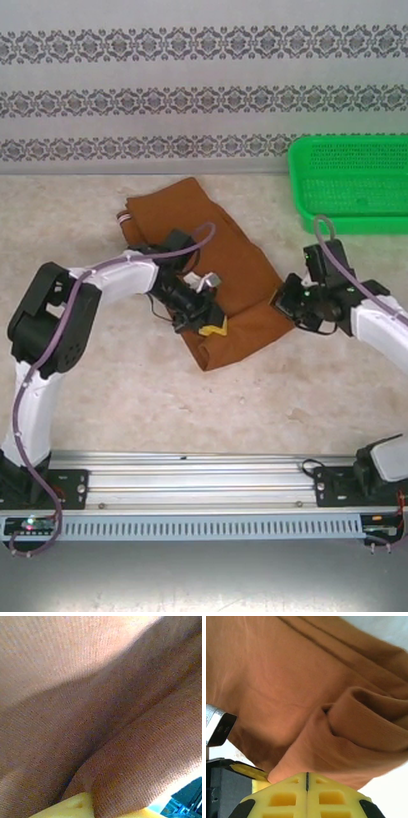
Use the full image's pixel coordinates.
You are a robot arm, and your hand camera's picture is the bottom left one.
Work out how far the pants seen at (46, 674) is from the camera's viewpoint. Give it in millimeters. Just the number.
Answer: 89
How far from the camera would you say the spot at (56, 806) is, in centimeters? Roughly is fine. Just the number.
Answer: 8
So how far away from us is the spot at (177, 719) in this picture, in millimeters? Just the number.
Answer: 85
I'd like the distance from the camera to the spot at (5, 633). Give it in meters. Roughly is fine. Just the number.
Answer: 0.07
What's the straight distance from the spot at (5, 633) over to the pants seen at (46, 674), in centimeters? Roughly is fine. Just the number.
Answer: 2
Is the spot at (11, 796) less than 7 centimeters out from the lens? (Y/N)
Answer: N
